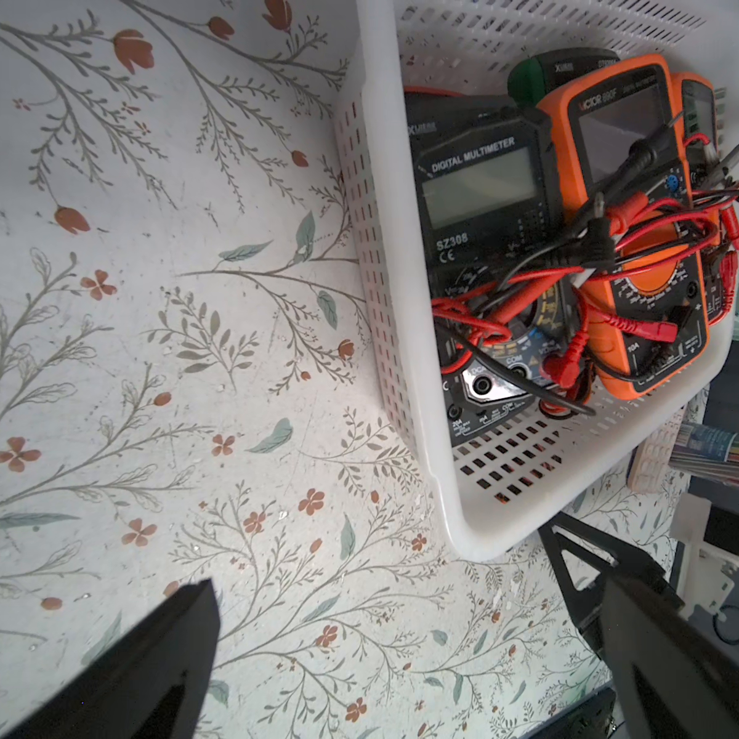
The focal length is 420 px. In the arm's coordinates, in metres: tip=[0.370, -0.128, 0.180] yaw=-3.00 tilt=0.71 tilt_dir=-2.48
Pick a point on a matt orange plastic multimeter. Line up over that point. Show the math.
Matt orange plastic multimeter: pixel (608, 109)
Going straight down, the gripper lands at: (224, 431)
Gap right in the image ≈ 0.178 m
Gap up in the image ≈ 0.162 m
Image right, in the arm's axes = (cos(yaw), sin(yaw)) = (cos(-3.00), sin(-3.00)) = (-0.990, -0.141)
Image up, in the arm's axes = (-sin(yaw), cos(yaw)) = (0.141, -0.990)
Move = gap right · image right + gap up · image up = 0.178 · (-0.990, -0.141) + 0.162 · (0.141, -0.990) = (-0.153, -0.185) m
Target = tip + move = (0.370, -0.128) + (-0.153, -0.185) = (0.217, -0.313) m
Length of the move = √((-0.153)² + (-0.185)²) = 0.240 m
Lined up to begin with (within 0.02 m)? 0.240 ≥ 0.02, so no
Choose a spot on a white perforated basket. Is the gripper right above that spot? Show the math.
White perforated basket: pixel (505, 478)
Going straight down, the gripper lands at: (224, 431)
Gap right in the image ≈ 0.140 m
Gap up in the image ≈ -0.033 m
Image right, in the arm's axes = (cos(yaw), sin(yaw)) = (cos(-3.00), sin(-3.00)) = (-0.990, -0.141)
Image up, in the arm's axes = (-sin(yaw), cos(yaw)) = (0.141, -0.990)
Move = gap right · image right + gap up · image up = 0.140 · (-0.990, -0.141) + (-0.033) · (0.141, -0.990) = (-0.143, 0.013) m
Target = tip + move = (0.370, -0.128) + (-0.143, 0.013) = (0.227, -0.115) m
Length of the move = √((-0.143)² + 0.013²) = 0.144 m
Lined up (within 0.02 m)? 0.144 ≥ 0.02, so no
